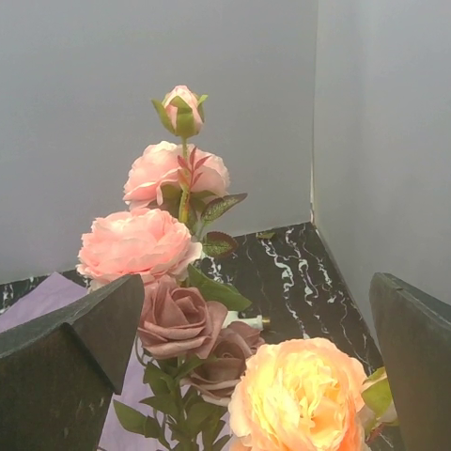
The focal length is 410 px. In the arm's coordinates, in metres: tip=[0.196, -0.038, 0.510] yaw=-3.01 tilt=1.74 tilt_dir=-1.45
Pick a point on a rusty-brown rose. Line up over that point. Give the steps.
Rusty-brown rose: at (181, 319)
Going straight down, the gripper lands at: (265, 389)
Offset right in the image ~ -0.043 m
Offset up in the image ~ 0.032 m
Image right, in the arm's axes = (cos(yaw), sin(yaw)) = (cos(-3.01), sin(-3.01)) = (-0.991, -0.131)
Image up, in the arm's axes = (-sin(yaw), cos(yaw)) = (0.131, -0.991)
Move = offset right * image right + offset up * image up = -0.043 * (-0.991, -0.131) + 0.032 * (0.131, -0.991) = (0.047, -0.026) m
Goal = tip + move = (0.196, -0.038) + (0.047, -0.026) = (0.243, -0.064) m
Distance to move = sqrt(0.047**2 + (-0.026)**2) = 0.054 m
Lined up before the move (within 0.02 m)? 0.054 >= 0.02, so no
